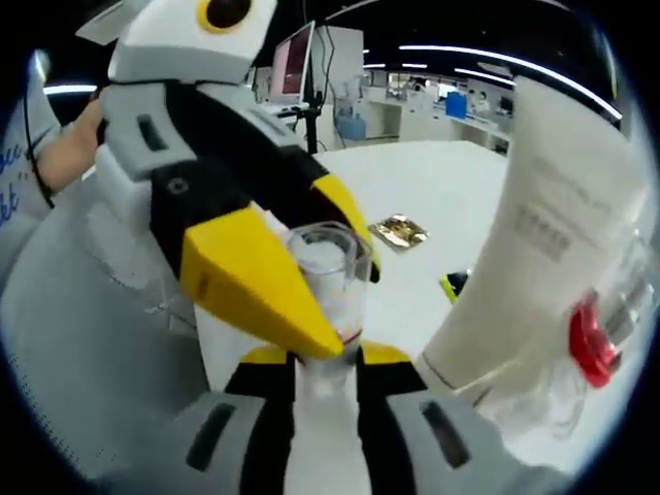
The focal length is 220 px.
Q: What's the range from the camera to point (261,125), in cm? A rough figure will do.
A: 9 centimetres
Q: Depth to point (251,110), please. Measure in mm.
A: 89 millimetres
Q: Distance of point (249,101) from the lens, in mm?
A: 92 millimetres
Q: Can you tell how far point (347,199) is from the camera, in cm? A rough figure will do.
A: 9 centimetres
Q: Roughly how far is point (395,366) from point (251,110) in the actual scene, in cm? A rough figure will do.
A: 14 centimetres
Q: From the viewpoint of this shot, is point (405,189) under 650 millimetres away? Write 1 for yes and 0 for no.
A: 1
